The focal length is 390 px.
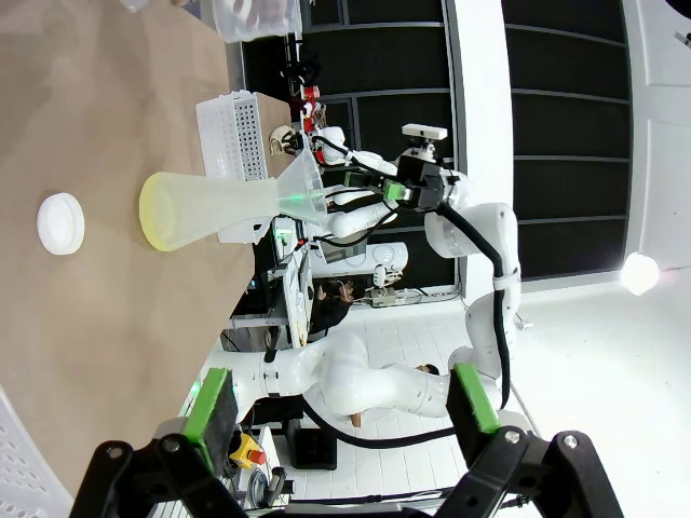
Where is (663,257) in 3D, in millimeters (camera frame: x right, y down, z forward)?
(4469, -123, 4151)

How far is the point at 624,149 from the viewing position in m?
4.30

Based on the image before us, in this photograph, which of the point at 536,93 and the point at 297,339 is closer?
the point at 297,339

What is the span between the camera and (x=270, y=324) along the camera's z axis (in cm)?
214.8

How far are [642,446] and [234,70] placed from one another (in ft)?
18.30

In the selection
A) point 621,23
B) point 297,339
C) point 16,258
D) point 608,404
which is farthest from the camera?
point 621,23

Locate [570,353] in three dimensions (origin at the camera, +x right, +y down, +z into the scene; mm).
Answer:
(2433, 935, 3632)

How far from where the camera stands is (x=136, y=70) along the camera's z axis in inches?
16.01

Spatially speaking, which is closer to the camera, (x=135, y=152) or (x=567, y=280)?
(x=135, y=152)

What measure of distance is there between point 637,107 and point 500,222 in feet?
18.18

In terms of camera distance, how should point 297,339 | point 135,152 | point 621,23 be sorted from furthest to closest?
point 621,23, point 297,339, point 135,152

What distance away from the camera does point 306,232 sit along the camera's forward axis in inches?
79.44

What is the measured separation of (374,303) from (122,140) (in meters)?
4.77

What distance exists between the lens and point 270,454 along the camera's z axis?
3.829 feet

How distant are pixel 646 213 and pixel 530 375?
10.766 feet

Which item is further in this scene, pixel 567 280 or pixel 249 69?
pixel 567 280

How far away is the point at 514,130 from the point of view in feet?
13.69

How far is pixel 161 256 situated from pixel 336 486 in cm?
278.0

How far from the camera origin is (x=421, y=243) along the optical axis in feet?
15.96

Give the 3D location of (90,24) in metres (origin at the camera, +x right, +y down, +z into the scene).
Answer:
(-0.266, -0.254, 0.290)

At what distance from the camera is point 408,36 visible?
4011 millimetres

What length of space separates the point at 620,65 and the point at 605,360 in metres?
3.90

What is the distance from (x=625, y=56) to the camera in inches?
149.41
